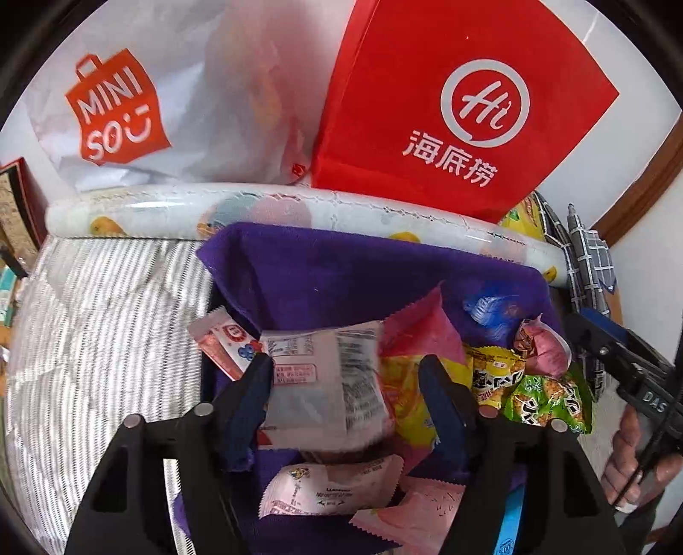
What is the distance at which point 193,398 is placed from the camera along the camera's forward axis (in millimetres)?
135

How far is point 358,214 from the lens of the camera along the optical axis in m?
0.19

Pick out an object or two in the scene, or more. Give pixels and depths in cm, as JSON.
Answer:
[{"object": "red bag", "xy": [465, 106], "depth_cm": 15.5}, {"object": "yellow packet", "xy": [495, 375], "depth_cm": 15.6}, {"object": "printed roll", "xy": [273, 208], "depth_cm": 16.9}, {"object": "pink packet", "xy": [423, 328], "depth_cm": 14.0}, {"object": "green packet", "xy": [550, 401], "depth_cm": 13.1}, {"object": "purple cloth", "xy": [341, 273], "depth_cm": 19.9}]

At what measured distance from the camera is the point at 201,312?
0.539ft

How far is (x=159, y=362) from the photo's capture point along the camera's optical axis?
137 millimetres

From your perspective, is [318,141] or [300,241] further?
[318,141]

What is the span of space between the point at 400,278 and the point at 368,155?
11.0 centimetres

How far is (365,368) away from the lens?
0.403ft

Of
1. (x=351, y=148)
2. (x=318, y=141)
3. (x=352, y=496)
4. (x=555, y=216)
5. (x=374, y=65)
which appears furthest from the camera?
(x=555, y=216)

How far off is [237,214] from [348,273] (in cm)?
9.3

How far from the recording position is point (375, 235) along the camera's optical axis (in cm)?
19.6

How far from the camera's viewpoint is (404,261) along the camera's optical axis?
21.0 cm

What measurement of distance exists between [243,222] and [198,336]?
0.279ft

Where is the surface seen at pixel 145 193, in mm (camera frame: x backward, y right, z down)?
(-142, -150, -72)

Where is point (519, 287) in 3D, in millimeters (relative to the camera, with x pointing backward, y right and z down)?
(-255, 198, -4)

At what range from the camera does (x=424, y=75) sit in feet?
0.45

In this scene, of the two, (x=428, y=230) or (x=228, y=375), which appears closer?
(x=228, y=375)

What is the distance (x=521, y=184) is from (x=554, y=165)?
0.154 feet
